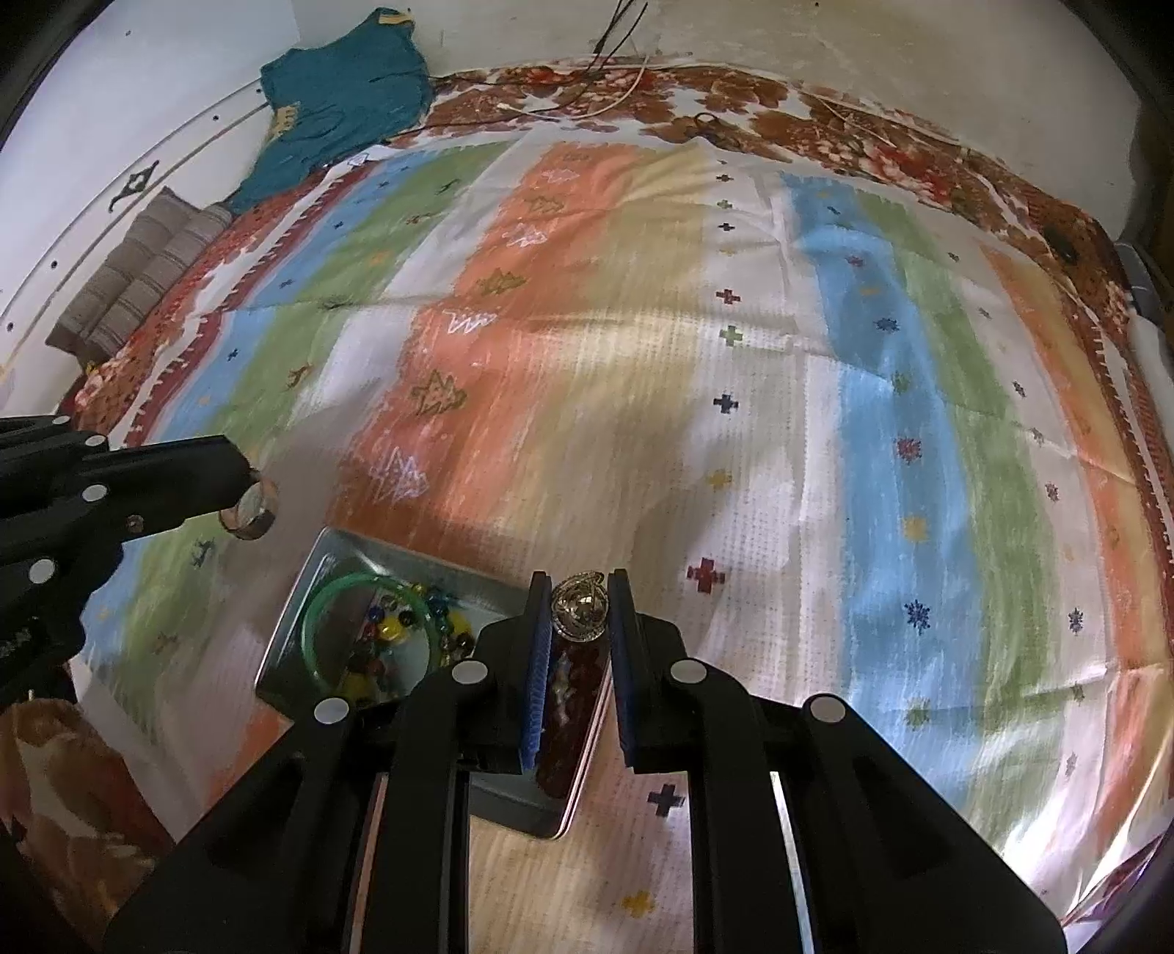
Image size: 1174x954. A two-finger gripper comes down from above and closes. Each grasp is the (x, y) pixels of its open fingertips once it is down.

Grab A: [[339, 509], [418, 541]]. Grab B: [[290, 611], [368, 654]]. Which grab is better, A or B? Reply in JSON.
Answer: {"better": "B", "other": "slips"}

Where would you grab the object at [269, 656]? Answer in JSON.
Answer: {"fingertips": [[385, 614], [419, 524]]}

